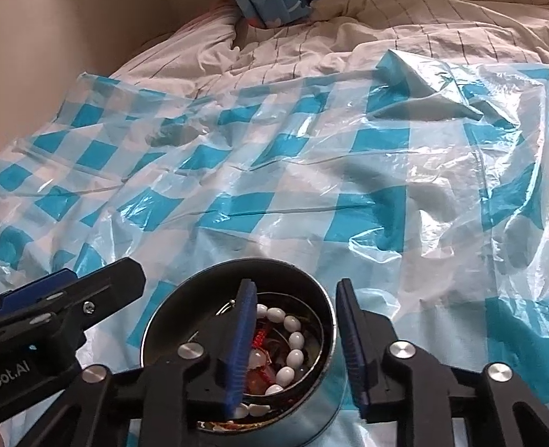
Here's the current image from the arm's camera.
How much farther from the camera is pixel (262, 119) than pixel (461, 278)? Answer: 28.7 centimeters
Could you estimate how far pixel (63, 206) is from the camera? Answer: 40.2 centimeters
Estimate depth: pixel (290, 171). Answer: 30.3 centimeters
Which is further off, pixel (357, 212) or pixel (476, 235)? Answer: pixel (357, 212)
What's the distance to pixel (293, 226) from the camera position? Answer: 24.5 centimeters
